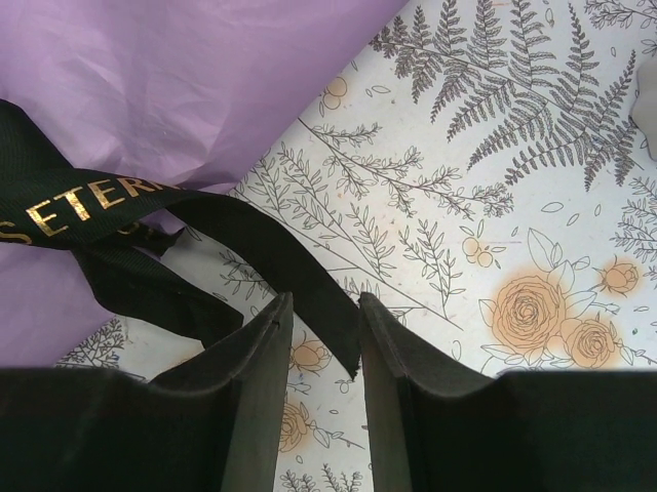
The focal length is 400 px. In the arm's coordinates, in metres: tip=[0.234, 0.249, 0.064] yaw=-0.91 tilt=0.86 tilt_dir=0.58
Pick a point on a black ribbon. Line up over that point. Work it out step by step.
Black ribbon: pixel (58, 205)
Going straight down, the gripper lands at: (316, 288)
Gap right in the image ~ -0.077 m
Gap up in the image ~ 0.032 m
Image right, in the arm's axes = (cos(yaw), sin(yaw)) = (cos(-0.91), sin(-0.91)) = (0.614, -0.790)
Image up, in the arm's axes = (-sin(yaw), cos(yaw)) = (0.790, 0.614)
Move = gap right * image right + gap up * image up = -0.077 * (0.614, -0.790) + 0.032 * (0.790, 0.614) = (-0.022, 0.080) m
Goal = tip + move = (0.234, 0.249) + (-0.022, 0.080) = (0.212, 0.329) m
Length of the move = sqrt((-0.022)**2 + 0.080**2) = 0.083 m
Lined up before moving (within 0.02 m)? 0.083 >= 0.02, so no
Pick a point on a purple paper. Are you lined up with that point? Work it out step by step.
Purple paper: pixel (165, 91)
Going straight down, the gripper lands at: (316, 288)
Gap right in the image ~ -0.053 m
Gap up in the image ~ 0.072 m
Image right, in the arm's axes = (cos(yaw), sin(yaw)) = (cos(-0.91), sin(-0.91)) = (0.614, -0.790)
Image up, in the arm's axes = (-sin(yaw), cos(yaw)) = (0.790, 0.614)
Move = gap right * image right + gap up * image up = -0.053 * (0.614, -0.790) + 0.072 * (0.790, 0.614) = (0.024, 0.086) m
Goal = tip + move = (0.234, 0.249) + (0.024, 0.086) = (0.258, 0.335) m
Length of the move = sqrt(0.024**2 + 0.086**2) = 0.089 m
Lined up (within 0.02 m)? 0.089 >= 0.02, so no
